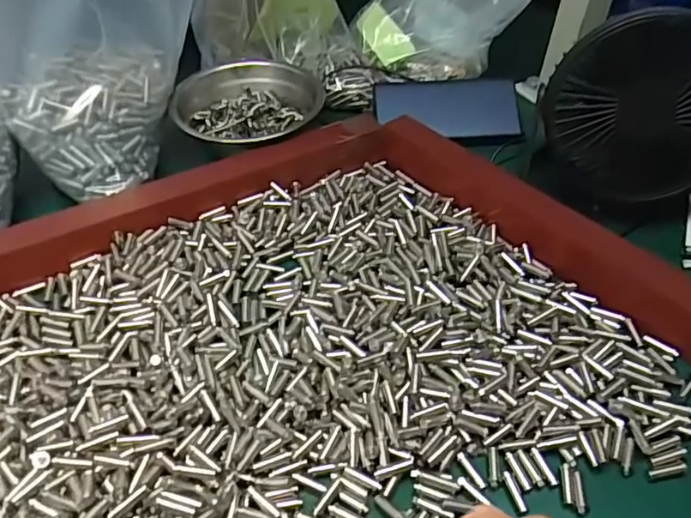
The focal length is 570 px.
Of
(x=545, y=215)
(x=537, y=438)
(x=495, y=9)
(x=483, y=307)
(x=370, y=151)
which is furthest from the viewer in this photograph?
(x=495, y=9)

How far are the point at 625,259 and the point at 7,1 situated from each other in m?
0.43

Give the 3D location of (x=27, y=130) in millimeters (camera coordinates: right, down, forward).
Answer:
(-231, -93, 417)

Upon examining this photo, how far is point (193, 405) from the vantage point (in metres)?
0.32

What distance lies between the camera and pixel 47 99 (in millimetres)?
405

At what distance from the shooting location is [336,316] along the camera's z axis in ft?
1.16

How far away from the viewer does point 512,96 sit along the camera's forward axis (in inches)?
19.85

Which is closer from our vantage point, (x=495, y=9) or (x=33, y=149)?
(x=33, y=149)

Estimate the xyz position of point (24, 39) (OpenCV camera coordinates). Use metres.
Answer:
(-0.220, -0.150, 0.392)

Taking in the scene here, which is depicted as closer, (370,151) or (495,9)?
(370,151)

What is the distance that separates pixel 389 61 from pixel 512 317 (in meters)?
0.29

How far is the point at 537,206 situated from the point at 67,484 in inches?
13.34

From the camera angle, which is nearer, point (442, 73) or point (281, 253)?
point (281, 253)

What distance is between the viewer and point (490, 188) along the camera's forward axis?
1.427 ft

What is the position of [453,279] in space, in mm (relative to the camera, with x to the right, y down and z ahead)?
(73, 14, 388)

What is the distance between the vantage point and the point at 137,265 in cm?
39.4

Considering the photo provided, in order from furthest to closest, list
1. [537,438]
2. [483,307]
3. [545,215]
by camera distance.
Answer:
[545,215], [483,307], [537,438]

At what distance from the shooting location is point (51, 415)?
31.5cm

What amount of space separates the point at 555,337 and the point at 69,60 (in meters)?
0.41

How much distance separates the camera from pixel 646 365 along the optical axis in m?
0.34

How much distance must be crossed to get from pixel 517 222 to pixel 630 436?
0.542 feet

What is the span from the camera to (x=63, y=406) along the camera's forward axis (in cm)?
31.7

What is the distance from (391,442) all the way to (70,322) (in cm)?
22.2
